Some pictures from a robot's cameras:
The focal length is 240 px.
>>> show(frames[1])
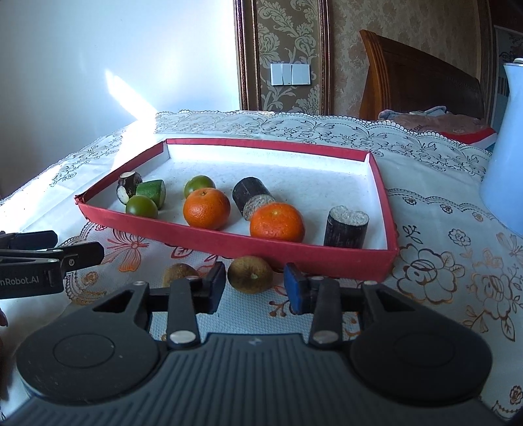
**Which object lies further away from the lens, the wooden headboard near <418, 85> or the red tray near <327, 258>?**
the wooden headboard

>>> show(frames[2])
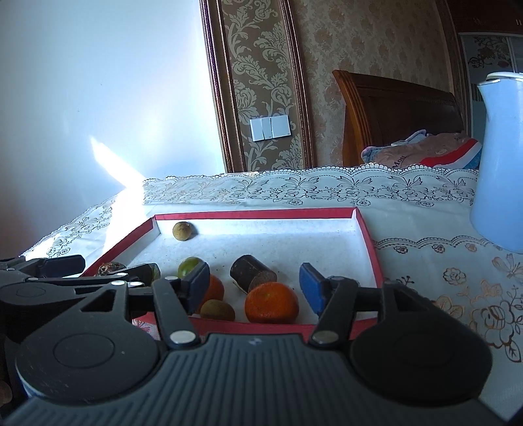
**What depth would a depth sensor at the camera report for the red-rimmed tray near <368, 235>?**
236 mm

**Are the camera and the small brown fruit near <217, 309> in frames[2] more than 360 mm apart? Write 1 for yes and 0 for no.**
0

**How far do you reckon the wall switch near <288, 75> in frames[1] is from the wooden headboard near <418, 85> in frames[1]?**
811 mm

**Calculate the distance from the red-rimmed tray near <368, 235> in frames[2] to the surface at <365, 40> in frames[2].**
1422 mm

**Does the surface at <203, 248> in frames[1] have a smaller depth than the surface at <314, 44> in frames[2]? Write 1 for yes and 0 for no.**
1

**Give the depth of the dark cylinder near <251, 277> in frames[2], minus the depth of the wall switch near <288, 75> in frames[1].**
-637 mm

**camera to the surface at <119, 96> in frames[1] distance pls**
748 mm

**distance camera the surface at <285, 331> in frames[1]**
141 mm

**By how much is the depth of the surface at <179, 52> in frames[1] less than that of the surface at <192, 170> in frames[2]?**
195 mm

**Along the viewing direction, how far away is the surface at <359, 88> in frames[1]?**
1034 mm

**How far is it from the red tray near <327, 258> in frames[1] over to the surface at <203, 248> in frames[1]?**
98 mm

